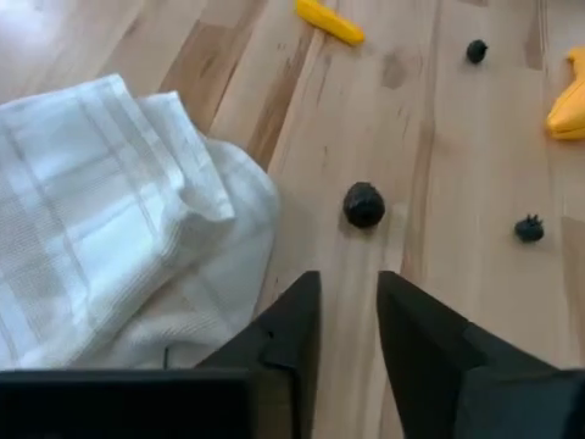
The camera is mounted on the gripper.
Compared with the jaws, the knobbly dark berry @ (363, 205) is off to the right.
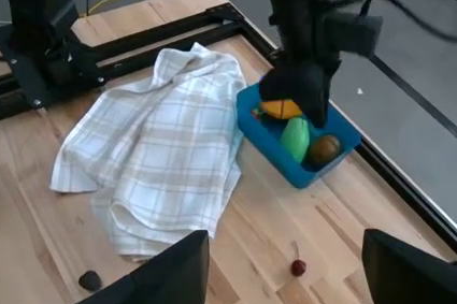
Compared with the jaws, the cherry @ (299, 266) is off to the right.
